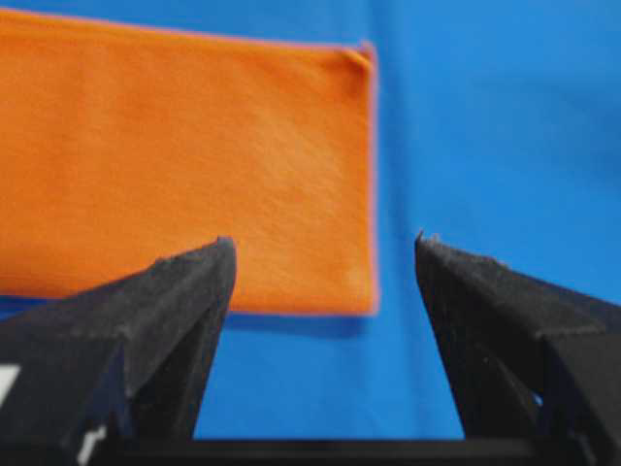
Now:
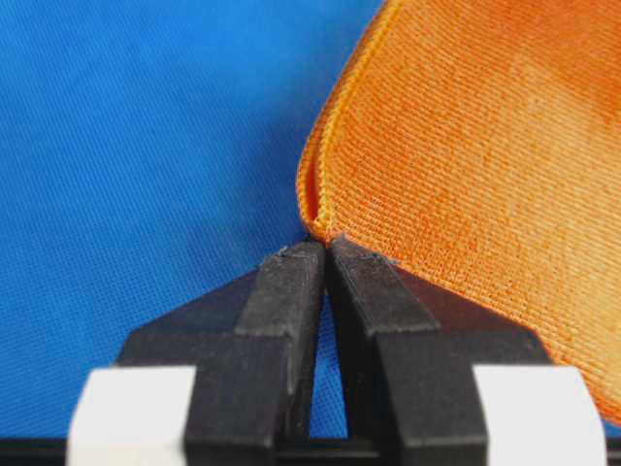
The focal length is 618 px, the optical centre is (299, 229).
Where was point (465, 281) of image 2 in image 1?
out of view
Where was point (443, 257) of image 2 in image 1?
out of view
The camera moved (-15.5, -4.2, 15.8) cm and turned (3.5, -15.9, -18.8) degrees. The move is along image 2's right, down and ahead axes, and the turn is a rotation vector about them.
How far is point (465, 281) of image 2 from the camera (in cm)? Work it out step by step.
Same point in image 1: out of view, so can't triangulate
Estimated depth ≈ 18.0 cm
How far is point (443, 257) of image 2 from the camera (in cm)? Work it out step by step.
Same point in image 1: out of view, so can't triangulate
Estimated depth ≈ 18.1 cm
